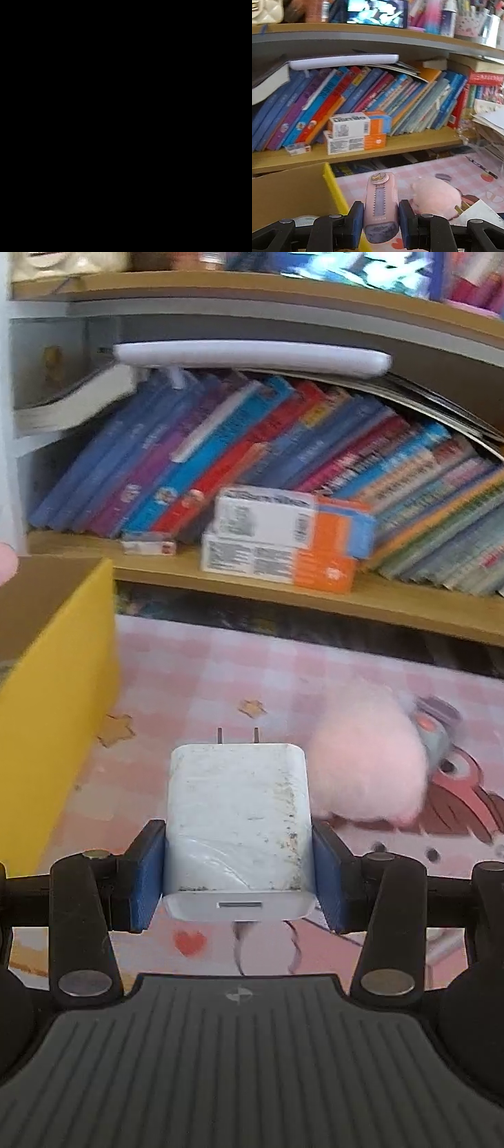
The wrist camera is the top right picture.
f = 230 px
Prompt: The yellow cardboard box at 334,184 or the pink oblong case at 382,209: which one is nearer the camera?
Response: The pink oblong case

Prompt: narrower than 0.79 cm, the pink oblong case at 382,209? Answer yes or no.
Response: No

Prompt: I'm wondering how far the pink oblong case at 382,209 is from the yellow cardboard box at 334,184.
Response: 19 cm

